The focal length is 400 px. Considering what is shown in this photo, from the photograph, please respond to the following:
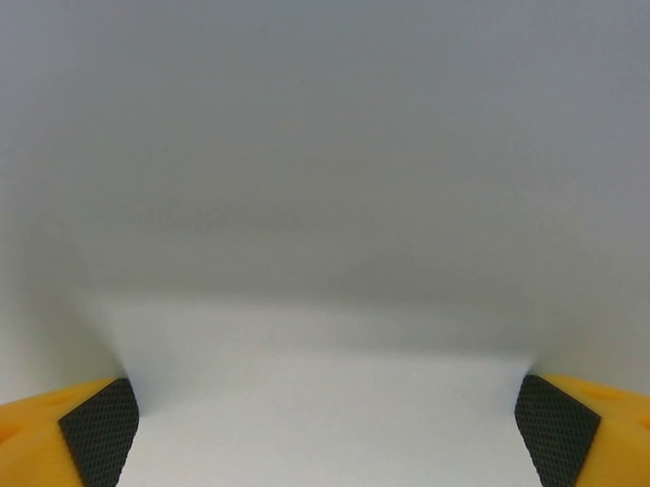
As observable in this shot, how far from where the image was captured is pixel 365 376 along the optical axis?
87mm

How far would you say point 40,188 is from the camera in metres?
0.07

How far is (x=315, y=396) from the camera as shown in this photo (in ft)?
0.29

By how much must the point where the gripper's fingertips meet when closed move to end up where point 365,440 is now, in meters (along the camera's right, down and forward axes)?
(0.009, 0.012, 0.003)

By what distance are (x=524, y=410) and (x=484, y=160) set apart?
0.06 metres

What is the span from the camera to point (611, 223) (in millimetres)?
71

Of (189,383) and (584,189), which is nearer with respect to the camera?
(584,189)

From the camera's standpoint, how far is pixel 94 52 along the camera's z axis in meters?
0.06

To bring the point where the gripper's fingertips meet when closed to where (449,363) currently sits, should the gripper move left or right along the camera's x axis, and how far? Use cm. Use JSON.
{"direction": "right", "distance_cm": 2.6}

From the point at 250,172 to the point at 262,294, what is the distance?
24mm

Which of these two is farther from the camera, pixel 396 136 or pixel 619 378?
pixel 619 378

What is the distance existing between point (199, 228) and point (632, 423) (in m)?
0.08

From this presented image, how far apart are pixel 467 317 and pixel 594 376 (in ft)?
0.11

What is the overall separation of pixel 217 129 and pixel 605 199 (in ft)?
0.22

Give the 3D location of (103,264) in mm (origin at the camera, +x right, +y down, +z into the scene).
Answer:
(-42, 4, 76)

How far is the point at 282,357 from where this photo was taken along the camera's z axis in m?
0.09

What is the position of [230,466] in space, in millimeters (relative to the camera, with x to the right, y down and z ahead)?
(-23, 56, 101)

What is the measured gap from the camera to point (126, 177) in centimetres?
6.8

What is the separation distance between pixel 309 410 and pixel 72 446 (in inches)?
1.85

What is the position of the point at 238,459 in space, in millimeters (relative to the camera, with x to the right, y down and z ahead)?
(-21, 54, 100)

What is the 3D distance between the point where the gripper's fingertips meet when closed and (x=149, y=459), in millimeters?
49

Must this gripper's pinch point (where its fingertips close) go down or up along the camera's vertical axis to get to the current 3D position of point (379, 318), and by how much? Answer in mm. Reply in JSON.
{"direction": "up", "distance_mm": 20}

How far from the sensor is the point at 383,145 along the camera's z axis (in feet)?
0.22

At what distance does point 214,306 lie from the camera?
80 millimetres
